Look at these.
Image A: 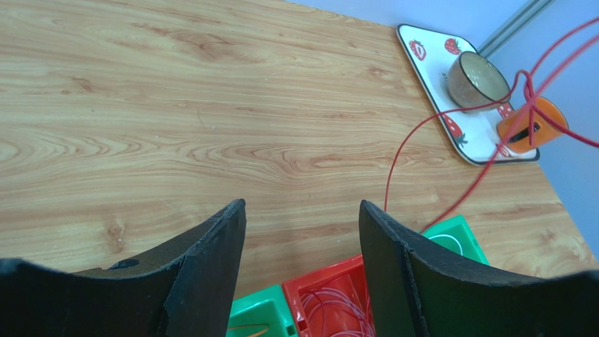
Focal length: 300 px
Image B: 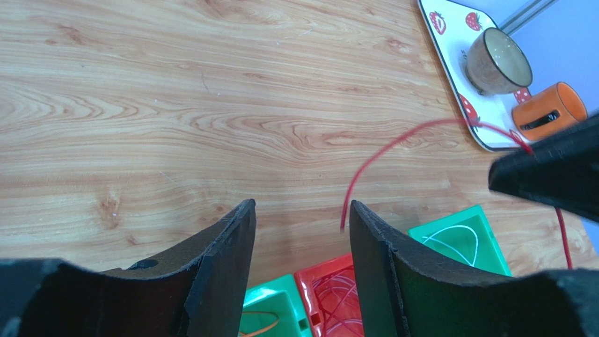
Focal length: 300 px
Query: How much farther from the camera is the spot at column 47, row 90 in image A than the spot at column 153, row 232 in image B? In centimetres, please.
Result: 5.6
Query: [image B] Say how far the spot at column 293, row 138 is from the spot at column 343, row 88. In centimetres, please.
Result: 12.5
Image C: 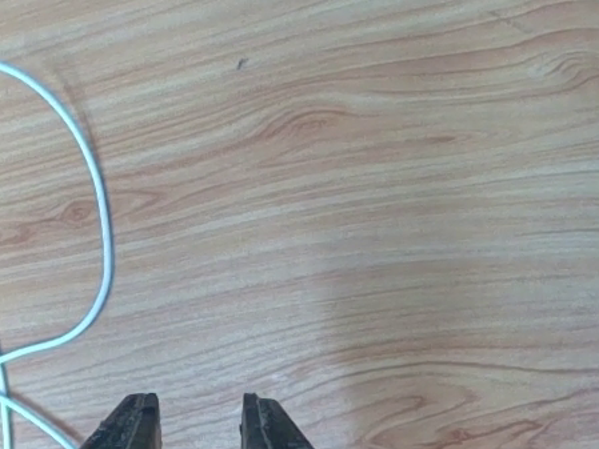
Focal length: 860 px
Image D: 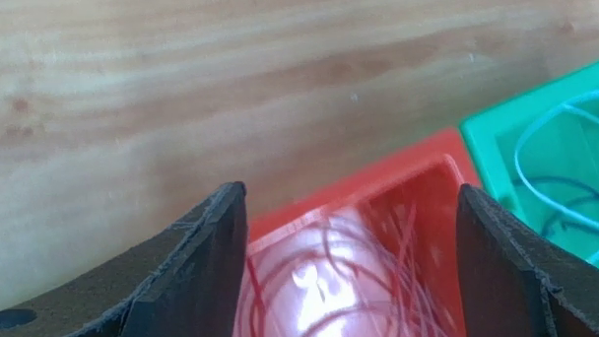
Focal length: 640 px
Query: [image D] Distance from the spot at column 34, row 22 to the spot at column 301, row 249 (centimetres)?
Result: 15.1
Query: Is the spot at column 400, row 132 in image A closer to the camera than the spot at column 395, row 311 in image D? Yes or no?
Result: no
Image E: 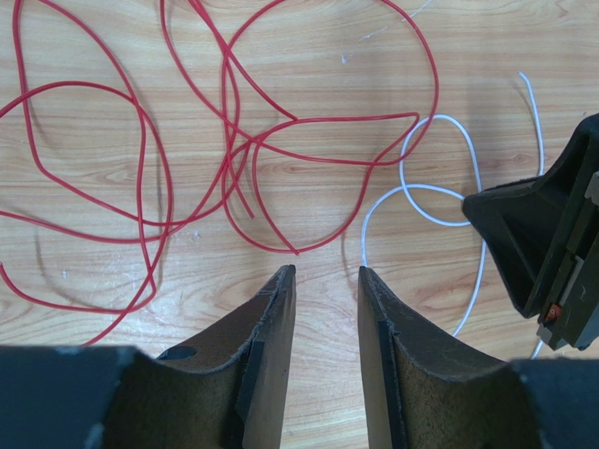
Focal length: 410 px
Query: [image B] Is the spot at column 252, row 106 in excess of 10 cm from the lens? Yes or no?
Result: yes
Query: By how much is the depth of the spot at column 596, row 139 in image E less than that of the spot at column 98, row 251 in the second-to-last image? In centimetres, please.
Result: 15.8
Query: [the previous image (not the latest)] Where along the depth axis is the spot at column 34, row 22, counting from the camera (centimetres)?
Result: 27.5
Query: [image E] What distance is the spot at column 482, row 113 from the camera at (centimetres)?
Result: 23.9
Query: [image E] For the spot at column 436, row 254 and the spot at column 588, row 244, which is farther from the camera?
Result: spot at column 436, row 254
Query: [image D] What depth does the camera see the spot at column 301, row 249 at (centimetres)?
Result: 29.5
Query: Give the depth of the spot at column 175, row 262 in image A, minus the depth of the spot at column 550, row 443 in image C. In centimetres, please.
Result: -12.0
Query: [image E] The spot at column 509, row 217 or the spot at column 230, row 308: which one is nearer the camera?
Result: spot at column 509, row 217
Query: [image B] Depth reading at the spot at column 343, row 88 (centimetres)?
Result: 43.0
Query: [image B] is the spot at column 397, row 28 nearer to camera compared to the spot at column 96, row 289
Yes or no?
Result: no
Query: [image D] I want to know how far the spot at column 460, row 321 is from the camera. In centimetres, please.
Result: 31.1
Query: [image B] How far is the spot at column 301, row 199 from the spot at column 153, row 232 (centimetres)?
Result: 14.9
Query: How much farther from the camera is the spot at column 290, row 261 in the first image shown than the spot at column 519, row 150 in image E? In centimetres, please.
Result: 9.0
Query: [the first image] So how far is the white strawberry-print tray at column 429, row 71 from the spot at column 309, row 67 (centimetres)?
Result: 29.5
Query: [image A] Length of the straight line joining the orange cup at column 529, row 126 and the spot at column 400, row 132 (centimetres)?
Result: 26.6
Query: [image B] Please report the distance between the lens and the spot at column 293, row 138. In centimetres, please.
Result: 36.2
